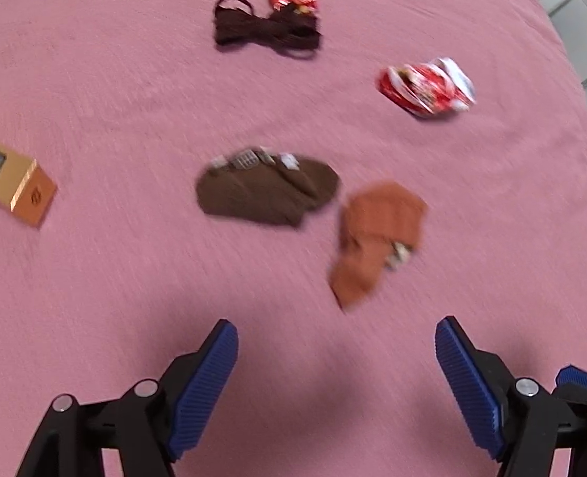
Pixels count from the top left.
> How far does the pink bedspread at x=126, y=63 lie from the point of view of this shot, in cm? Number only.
22.6
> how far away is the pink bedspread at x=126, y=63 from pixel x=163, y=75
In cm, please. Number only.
4.3
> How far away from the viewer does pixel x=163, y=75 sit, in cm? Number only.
23.0
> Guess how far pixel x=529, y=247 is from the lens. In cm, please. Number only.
26.6
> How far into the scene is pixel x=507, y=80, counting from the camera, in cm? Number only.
32.3
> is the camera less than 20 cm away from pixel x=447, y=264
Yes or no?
No
